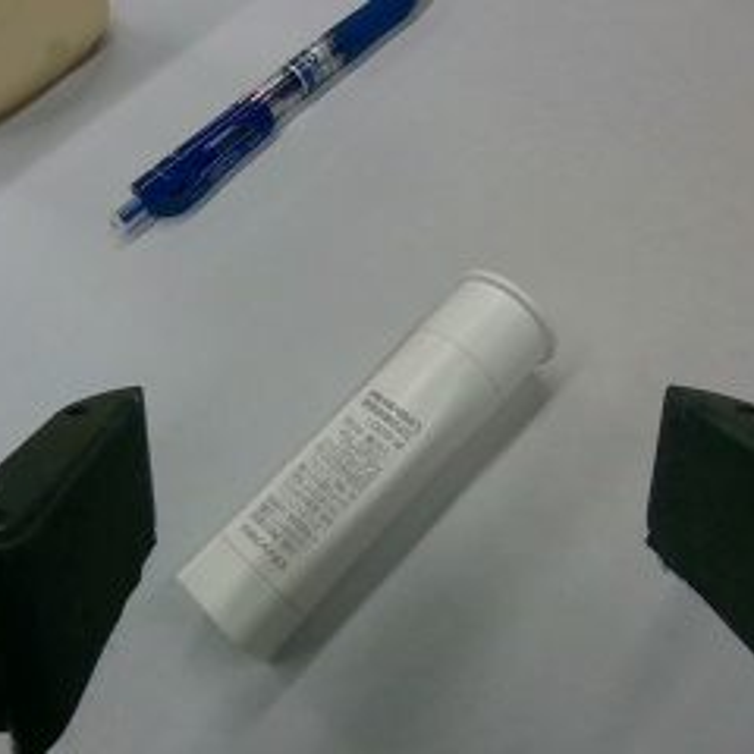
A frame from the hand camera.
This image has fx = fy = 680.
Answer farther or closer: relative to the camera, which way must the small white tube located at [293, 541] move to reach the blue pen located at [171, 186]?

Farther

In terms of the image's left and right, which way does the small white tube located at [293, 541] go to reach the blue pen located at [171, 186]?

Left

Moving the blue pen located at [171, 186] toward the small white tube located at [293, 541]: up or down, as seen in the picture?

Down

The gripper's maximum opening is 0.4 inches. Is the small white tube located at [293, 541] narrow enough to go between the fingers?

No

